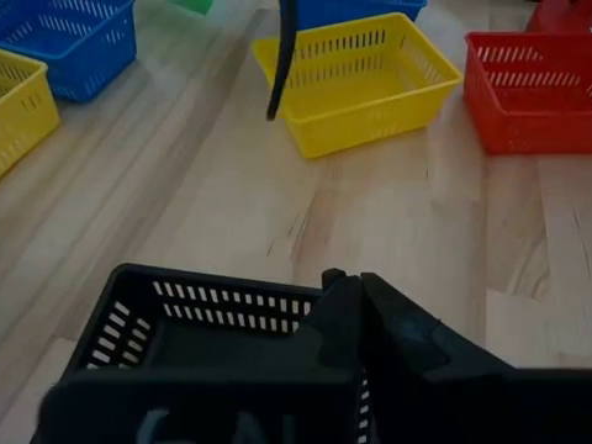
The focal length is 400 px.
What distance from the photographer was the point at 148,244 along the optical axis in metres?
0.312

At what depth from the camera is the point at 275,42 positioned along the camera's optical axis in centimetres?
38.4

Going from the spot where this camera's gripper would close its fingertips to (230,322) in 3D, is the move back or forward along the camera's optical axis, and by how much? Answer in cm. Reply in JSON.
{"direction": "forward", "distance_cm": 15.4}

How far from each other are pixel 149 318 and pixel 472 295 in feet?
0.731

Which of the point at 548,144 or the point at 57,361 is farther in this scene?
the point at 548,144

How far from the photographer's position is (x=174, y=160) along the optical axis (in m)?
0.361

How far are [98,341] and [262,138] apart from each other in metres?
0.221

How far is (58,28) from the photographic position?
0.464 metres

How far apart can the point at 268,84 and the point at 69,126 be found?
193mm

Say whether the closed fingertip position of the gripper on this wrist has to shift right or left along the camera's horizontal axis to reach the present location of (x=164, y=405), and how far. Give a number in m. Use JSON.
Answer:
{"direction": "left", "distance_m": 0.030}

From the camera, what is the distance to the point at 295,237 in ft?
1.026

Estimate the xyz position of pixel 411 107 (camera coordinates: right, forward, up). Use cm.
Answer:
(10.1, 34.4, 10.0)

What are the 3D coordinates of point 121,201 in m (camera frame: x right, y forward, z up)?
(-0.141, 0.336, 0.016)

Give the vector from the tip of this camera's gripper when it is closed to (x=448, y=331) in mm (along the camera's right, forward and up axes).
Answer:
(9, -38, 0)

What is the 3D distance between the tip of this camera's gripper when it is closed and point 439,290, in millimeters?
198

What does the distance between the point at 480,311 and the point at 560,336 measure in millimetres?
57

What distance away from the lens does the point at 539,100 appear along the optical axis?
0.404m

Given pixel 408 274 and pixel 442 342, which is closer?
pixel 442 342

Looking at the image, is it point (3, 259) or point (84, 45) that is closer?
point (3, 259)

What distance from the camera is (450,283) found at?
28.8 cm

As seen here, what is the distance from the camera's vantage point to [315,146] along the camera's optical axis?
346 millimetres

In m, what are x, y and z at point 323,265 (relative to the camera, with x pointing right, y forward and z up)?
(0.021, 0.298, -0.033)

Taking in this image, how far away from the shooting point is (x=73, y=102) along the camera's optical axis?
1.335 feet

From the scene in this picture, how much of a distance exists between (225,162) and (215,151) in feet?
0.056

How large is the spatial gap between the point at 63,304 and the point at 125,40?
278 mm

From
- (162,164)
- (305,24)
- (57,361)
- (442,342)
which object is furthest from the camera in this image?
(305,24)

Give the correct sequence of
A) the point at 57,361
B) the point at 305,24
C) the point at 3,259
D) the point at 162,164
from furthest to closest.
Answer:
the point at 305,24 > the point at 162,164 > the point at 3,259 > the point at 57,361
